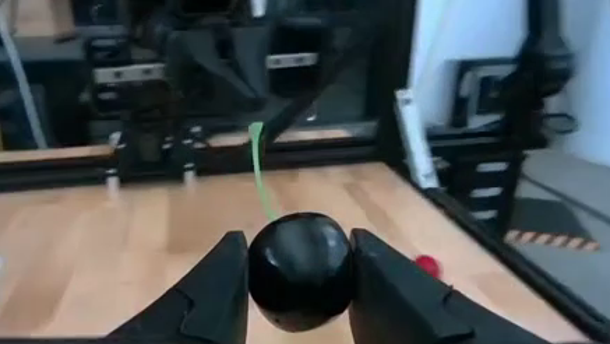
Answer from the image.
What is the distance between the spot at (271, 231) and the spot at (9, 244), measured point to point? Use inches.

19.4in

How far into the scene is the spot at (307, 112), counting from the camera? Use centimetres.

70.2cm

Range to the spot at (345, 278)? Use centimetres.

9.4cm

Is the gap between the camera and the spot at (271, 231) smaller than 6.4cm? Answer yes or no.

no

